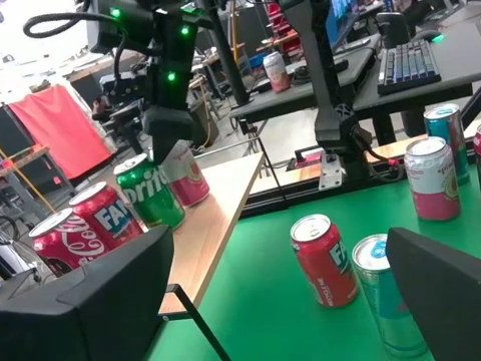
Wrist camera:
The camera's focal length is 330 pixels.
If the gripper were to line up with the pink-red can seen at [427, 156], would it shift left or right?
Right for the pink-red can seen at [427, 156].
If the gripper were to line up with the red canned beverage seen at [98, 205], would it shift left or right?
Left for the red canned beverage seen at [98, 205].
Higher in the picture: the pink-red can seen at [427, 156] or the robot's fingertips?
In the picture, the pink-red can seen at [427, 156] appears higher than the robot's fingertips.
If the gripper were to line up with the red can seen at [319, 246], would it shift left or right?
Right for the red can seen at [319, 246].
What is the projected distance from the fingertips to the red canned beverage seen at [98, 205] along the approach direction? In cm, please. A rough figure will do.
Roughly 29 cm.
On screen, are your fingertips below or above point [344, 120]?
In the photo, the fingertips are below point [344, 120].
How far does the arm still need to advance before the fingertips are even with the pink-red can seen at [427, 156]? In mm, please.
It's 358 mm.
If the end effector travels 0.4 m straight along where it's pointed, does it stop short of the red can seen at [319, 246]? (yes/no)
No
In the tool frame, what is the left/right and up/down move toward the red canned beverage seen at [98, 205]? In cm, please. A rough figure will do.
Shift 21 cm to the left and 12 cm down.
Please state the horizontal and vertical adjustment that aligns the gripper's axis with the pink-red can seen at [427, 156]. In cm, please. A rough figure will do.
To center the pink-red can seen at [427, 156] on the tool axis, the gripper moves 24 cm to the right and 7 cm down.
